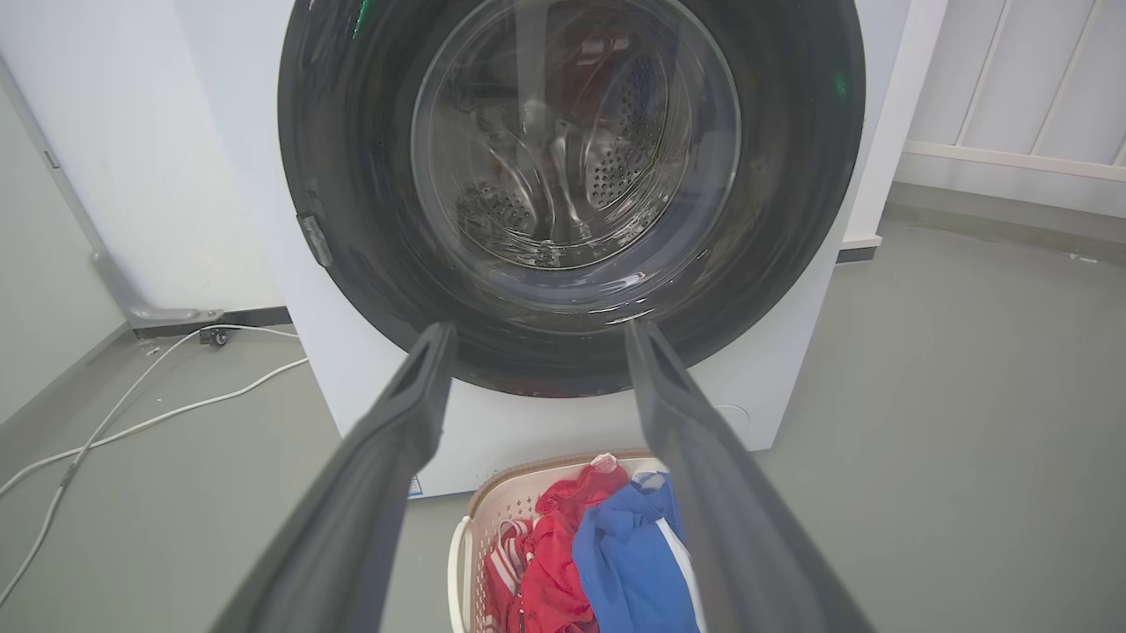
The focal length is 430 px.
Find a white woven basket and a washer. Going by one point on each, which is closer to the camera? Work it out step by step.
White woven basket: at (506, 498), depth ≈ 51.5 cm
Washer: at (498, 104), depth ≈ 39.7 cm
Depths: 39.7 < 51.5
Closer: washer
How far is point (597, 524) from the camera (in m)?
0.466
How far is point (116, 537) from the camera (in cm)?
62.0
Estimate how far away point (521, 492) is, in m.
0.523
